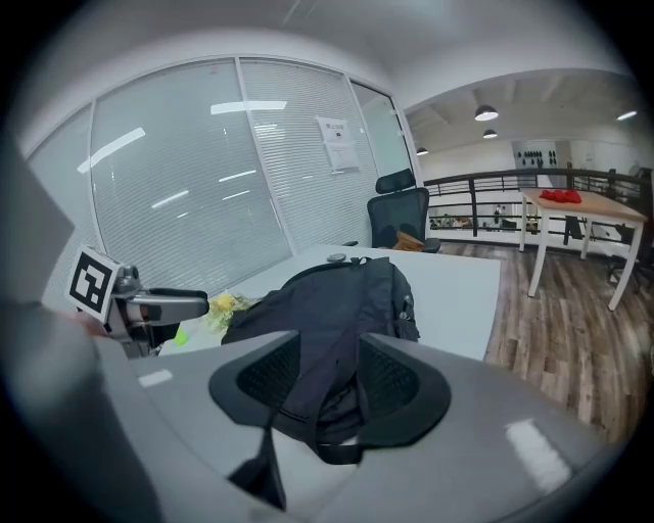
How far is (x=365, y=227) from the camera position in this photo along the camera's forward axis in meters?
1.395

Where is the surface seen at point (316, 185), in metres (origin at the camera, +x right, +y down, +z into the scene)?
(-0.095, -0.536, 1.073)

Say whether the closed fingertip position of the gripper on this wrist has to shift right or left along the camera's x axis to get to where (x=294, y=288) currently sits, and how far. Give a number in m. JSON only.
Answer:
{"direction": "left", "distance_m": 0.088}

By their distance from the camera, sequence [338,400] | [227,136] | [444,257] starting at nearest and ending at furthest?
1. [338,400]
2. [444,257]
3. [227,136]

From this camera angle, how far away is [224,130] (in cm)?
66.6

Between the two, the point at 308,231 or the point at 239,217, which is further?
the point at 308,231

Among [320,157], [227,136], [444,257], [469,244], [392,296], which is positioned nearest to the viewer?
[392,296]

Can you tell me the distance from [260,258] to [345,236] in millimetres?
701

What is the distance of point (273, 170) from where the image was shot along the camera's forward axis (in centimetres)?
88.3

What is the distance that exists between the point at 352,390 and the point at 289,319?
0.672 feet

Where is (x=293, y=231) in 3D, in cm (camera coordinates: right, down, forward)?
(-24.0, -18.0, 102.0)

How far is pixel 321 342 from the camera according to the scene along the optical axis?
263mm

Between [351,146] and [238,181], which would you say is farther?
[351,146]

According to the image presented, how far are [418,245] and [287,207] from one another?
0.910 m

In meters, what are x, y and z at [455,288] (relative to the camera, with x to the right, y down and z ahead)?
(0.291, 0.071, 0.295)

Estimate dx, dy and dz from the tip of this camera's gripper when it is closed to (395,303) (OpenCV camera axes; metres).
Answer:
(0.125, 0.028, 0.147)

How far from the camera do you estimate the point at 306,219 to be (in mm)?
1061

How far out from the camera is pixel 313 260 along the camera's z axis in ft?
2.638

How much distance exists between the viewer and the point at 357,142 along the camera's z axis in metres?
1.226

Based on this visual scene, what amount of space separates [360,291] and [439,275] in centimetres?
22.3

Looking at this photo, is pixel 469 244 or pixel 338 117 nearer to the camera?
pixel 338 117

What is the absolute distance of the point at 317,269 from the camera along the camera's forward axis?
0.497 metres

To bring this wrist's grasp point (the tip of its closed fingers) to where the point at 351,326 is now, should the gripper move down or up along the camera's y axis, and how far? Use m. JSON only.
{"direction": "down", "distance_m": 0.075}

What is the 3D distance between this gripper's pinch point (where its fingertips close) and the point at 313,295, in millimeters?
304

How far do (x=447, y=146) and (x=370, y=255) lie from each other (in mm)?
5693

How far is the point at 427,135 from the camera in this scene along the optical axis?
12.042 ft

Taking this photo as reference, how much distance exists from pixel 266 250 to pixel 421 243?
3.366 feet
